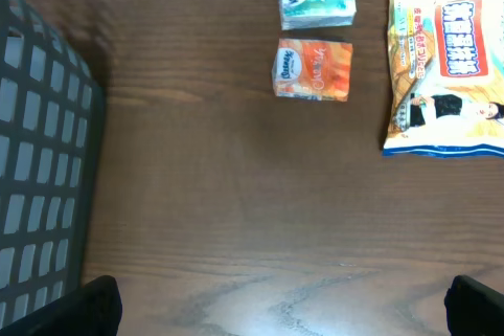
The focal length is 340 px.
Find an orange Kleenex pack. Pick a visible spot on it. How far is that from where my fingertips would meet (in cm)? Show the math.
Where the fingertips would meet: at (276, 295), depth: about 9.5 cm
Orange Kleenex pack: at (313, 61), depth: about 32.6 cm
Ahead = object depth - fingertip depth = 32.6 - 9.5 = 23.1 cm
Right of the fingertips: about 3.3 cm
Down from the fingertips: about -14.3 cm
Distance = sqrt(ahead^2 + right^2 + down^2) = sqrt(23.1^2 + 3.3^2 + (-14.3)^2) = 27.4 cm
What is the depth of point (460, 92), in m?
0.302
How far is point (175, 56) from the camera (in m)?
0.361
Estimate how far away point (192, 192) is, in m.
0.344
